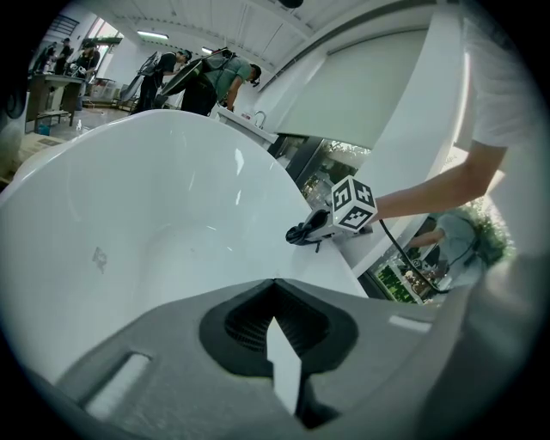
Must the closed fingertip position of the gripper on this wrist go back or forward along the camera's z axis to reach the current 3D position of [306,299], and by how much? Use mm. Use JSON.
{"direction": "back", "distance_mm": 39}

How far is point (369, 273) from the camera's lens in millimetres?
544

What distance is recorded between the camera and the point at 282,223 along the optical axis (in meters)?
0.516

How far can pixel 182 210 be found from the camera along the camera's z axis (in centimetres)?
58.7

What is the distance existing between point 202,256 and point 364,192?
64.7 centimetres

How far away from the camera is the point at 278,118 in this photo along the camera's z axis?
4.785ft

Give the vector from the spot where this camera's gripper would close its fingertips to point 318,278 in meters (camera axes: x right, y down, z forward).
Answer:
(0.111, 0.110, 0.212)

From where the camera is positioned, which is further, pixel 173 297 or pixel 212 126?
pixel 212 126

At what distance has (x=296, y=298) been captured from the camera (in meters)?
0.077

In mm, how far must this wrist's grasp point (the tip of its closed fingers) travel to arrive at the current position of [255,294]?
36

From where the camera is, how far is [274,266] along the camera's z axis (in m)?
0.457

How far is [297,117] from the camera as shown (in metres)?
1.149

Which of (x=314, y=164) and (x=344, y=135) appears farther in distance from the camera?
(x=314, y=164)

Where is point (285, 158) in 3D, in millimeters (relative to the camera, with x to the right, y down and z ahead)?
(134, -684, 1408)

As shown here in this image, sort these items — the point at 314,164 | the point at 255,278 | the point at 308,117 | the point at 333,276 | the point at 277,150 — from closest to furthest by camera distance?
1. the point at 333,276
2. the point at 255,278
3. the point at 308,117
4. the point at 314,164
5. the point at 277,150

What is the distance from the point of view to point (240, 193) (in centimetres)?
69.2

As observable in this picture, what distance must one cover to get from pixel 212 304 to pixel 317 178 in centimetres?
163.5

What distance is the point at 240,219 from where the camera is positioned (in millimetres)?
678

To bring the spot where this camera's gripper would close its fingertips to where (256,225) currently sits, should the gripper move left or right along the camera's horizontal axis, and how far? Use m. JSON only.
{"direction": "left", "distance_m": 0.092}

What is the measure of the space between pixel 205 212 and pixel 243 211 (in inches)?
8.18

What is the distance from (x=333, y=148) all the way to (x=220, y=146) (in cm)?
92.7

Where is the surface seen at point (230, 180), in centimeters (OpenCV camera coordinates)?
(-23.9, -21.1, 68.3)

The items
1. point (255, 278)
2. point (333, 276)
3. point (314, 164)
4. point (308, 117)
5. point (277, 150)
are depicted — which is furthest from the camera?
point (277, 150)

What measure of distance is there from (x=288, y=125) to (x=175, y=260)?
1.557 m

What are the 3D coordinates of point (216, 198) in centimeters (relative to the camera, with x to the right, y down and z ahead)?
(-31.0, -10.9, 66.9)

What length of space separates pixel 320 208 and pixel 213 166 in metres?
0.599

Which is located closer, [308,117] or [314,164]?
[308,117]
